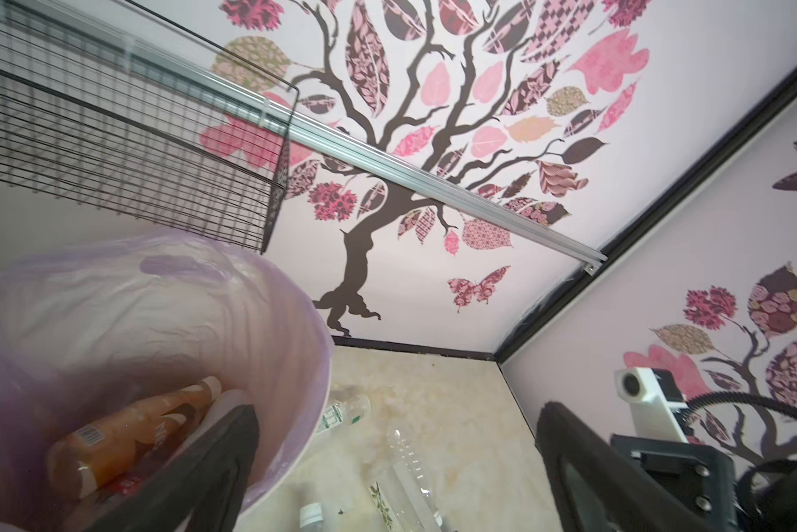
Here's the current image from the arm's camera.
### Estimate the position of the brown bottle with respect to the gripper's fingertips: three numbers x, y, z in inches, camera axes x right, y forward, z up.
(-11.3, 8.1, -5.1)

